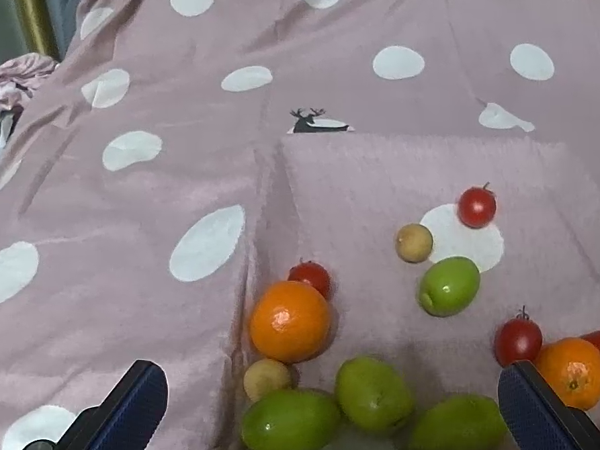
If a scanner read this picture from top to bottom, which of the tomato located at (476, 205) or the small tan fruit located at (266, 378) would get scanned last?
The small tan fruit.
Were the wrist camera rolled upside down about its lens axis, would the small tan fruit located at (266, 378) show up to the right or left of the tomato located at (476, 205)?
Right.
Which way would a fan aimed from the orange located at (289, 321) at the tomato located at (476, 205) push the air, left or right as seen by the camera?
Right.
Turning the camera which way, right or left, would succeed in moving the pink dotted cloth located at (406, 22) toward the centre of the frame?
Right.
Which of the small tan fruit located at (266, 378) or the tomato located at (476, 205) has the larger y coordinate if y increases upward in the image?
The tomato.
